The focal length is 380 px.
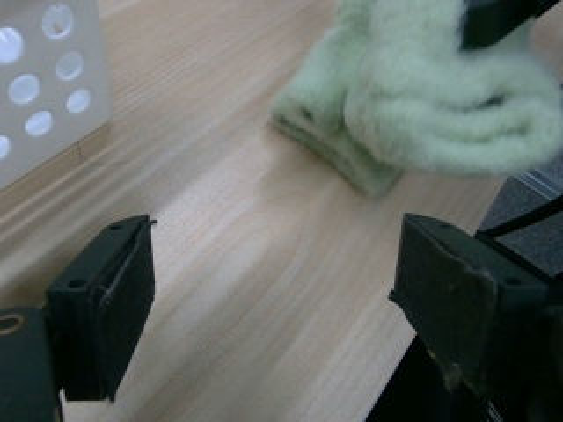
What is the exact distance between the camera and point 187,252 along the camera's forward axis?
13.1 cm

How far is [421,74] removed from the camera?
121 millimetres

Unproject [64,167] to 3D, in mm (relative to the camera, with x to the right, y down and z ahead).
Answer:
(-80, -16, 133)

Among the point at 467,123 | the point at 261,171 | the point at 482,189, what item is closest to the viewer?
the point at 467,123

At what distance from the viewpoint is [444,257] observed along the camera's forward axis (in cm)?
8.2

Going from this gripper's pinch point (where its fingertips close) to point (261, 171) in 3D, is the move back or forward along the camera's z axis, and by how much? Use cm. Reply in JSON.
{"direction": "forward", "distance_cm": 4.0}

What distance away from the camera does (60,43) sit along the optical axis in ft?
0.331

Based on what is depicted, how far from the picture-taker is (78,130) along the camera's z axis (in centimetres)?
13.2

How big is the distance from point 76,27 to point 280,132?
0.088 meters

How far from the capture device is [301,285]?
0.136 m

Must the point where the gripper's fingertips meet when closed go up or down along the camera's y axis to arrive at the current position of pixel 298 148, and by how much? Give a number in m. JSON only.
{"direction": "up", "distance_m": 0.034}

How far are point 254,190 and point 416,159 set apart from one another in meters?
0.059

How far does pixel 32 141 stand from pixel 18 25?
0.136 ft

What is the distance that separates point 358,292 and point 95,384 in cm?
9.7

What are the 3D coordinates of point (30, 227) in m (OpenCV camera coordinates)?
(-0.084, 0.006, 0.120)

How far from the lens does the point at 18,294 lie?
11.0 centimetres

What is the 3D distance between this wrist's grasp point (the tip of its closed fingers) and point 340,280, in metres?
0.039

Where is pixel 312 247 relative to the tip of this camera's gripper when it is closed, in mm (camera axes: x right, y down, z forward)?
(12, 6, 30)

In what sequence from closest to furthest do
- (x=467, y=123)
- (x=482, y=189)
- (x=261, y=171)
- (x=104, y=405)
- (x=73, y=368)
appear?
1. (x=73, y=368)
2. (x=104, y=405)
3. (x=467, y=123)
4. (x=261, y=171)
5. (x=482, y=189)

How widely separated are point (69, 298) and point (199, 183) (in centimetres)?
8.9

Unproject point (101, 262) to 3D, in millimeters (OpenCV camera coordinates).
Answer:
(-34, 10, 68)

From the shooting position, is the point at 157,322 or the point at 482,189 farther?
the point at 482,189

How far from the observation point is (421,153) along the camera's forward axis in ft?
0.406

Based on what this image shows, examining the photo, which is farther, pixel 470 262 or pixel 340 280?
pixel 340 280

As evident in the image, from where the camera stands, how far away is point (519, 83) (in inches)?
4.89

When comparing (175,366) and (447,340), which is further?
(175,366)

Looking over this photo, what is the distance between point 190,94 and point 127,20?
0.178 feet
